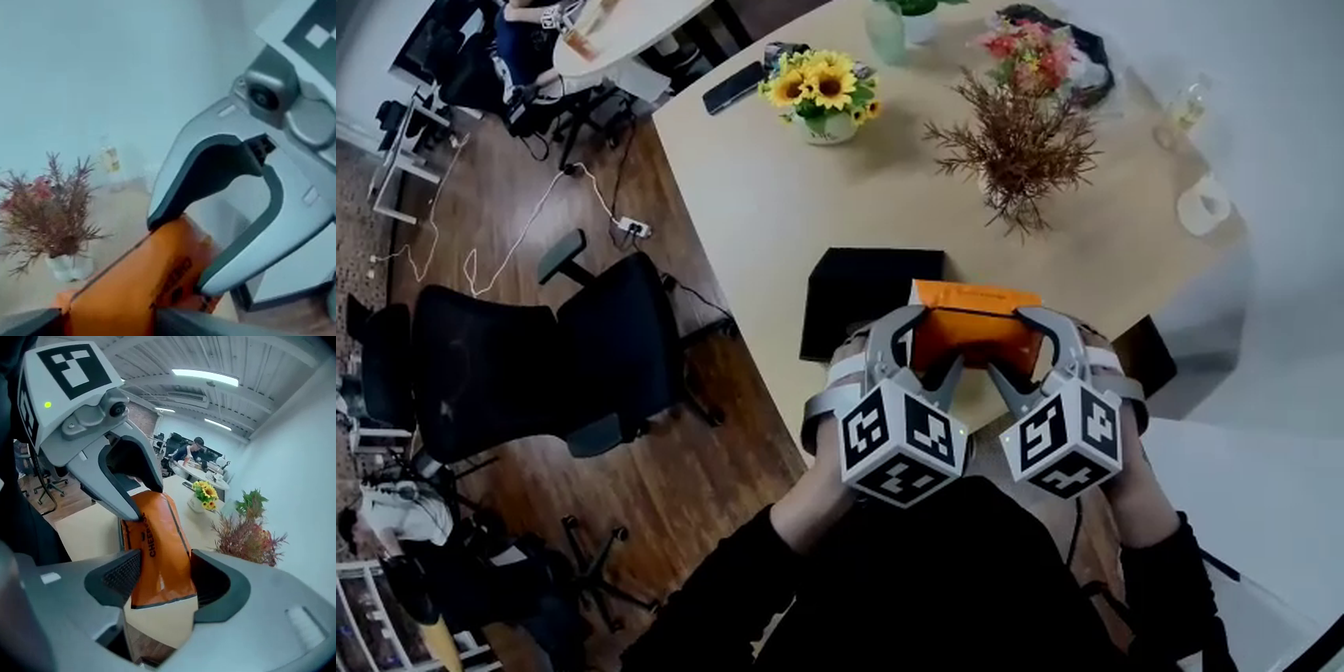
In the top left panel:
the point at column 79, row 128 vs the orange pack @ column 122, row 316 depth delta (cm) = 62.5
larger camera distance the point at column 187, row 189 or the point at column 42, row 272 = point at column 42, row 272
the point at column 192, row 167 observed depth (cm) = 14.6
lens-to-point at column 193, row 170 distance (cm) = 14.9
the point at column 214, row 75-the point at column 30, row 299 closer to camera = point at column 30, row 299
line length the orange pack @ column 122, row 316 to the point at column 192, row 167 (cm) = 10.7
